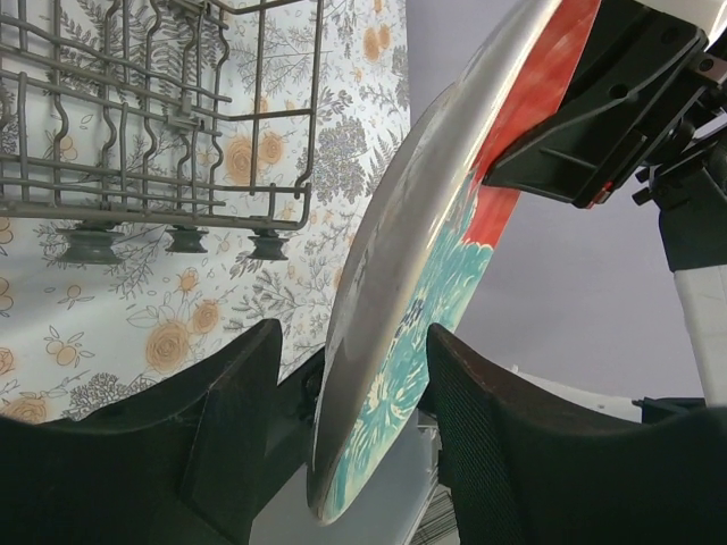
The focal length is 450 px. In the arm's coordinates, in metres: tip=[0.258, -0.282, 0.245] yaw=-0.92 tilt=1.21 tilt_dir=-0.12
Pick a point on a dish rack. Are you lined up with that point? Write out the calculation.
Dish rack: at (107, 193)
Going straight down, the gripper lands at: (12, 280)
Offset right in the picture ≈ 0.053 m
Offset up in the picture ≈ 0.051 m
Picture right, in the arm's axes = (cos(yaw), sin(yaw)) = (cos(-0.92), sin(-0.92)) = (0.606, -0.796)
Picture up, in the arm's axes = (-sin(yaw), cos(yaw)) = (0.796, 0.606)
Move = offset right × picture right + offset up × picture up = 0.053 × (0.606, -0.796) + 0.051 × (0.796, 0.606) = (0.073, -0.011) m
Target = tip + move = (0.258, -0.282) + (0.073, -0.011) = (0.331, -0.293) m
Length of the move = √(0.073² + (-0.011)²) = 0.074 m
Lined up (within 0.02 m)? 0.074 ≥ 0.02, so no
